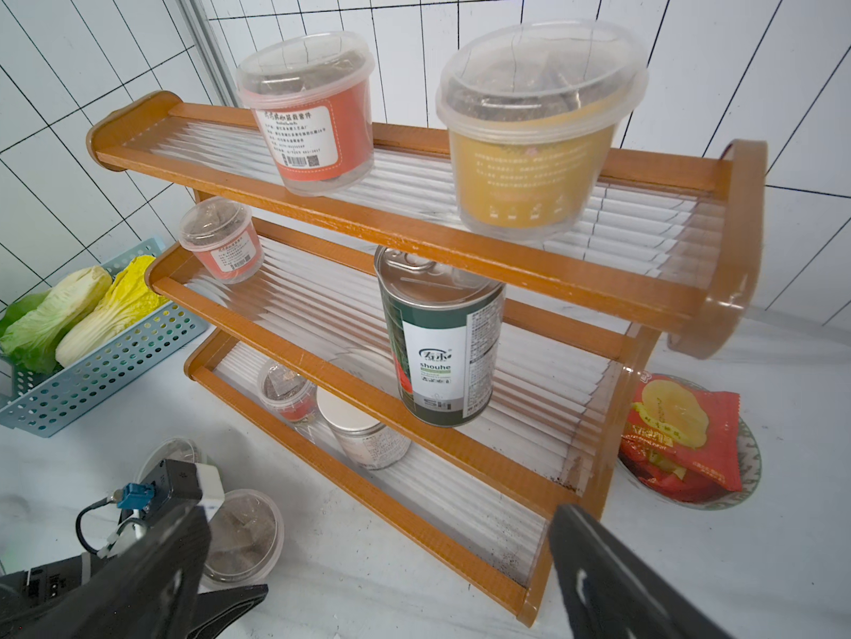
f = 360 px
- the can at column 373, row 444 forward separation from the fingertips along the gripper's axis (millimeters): 198
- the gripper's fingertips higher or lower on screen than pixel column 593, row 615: higher
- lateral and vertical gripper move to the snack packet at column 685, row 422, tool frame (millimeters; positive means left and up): (-280, -138)
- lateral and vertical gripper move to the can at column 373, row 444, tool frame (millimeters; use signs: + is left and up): (8, -169)
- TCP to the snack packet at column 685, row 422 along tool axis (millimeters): 194
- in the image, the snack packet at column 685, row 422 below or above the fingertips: above
